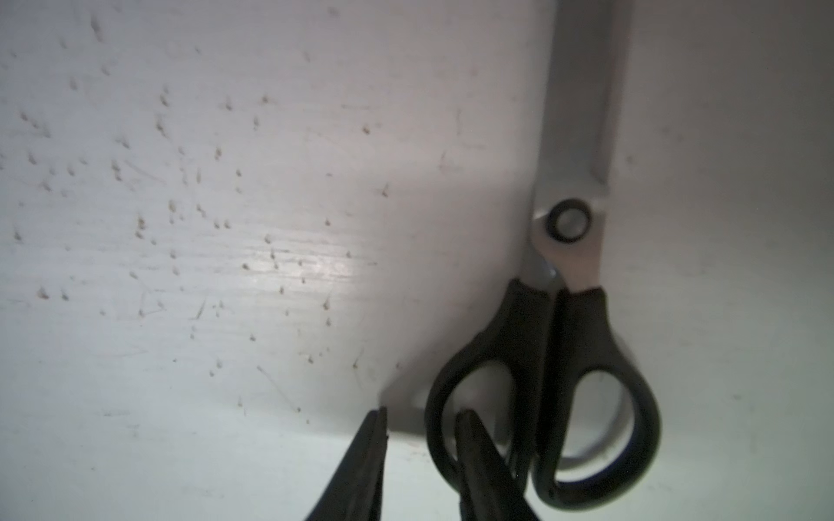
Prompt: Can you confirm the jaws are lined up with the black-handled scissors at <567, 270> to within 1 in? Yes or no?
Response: No.

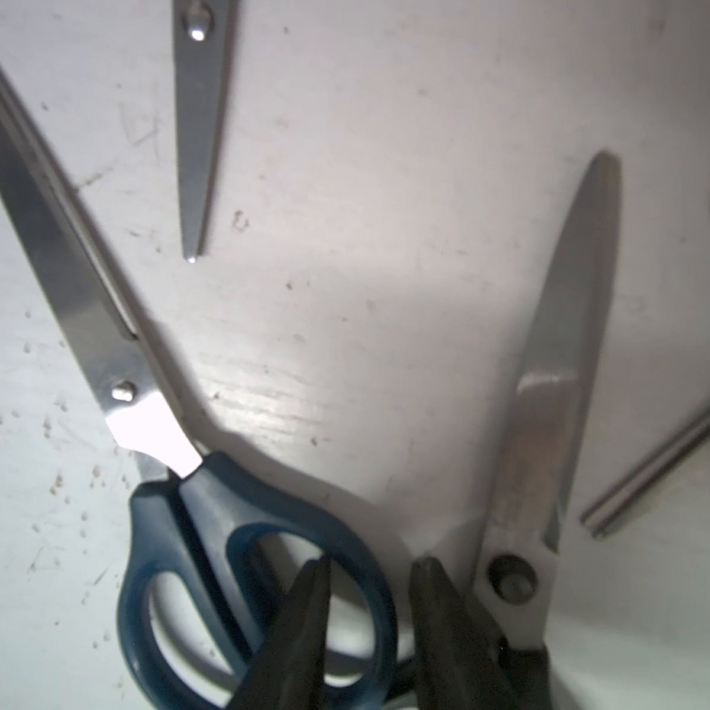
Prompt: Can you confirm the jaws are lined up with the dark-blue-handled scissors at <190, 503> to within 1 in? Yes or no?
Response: No.

